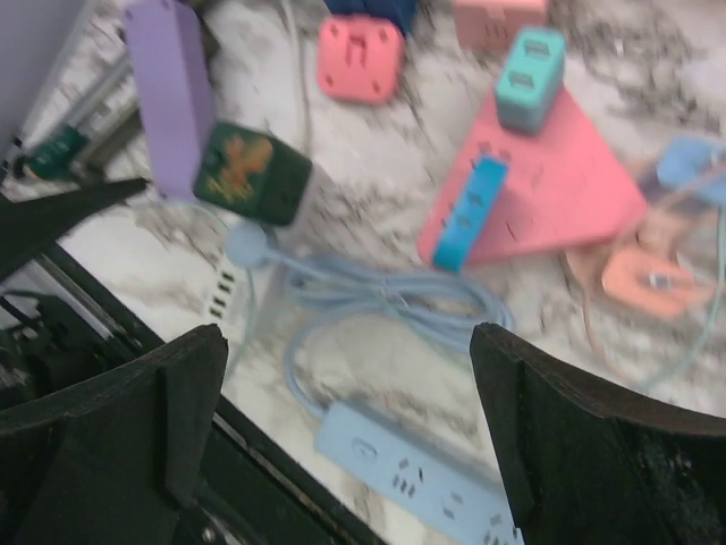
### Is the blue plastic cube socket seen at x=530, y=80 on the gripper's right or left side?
right

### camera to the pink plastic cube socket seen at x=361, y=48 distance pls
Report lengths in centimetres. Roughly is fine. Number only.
34

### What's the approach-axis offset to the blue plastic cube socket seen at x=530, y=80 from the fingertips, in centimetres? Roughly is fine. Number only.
15

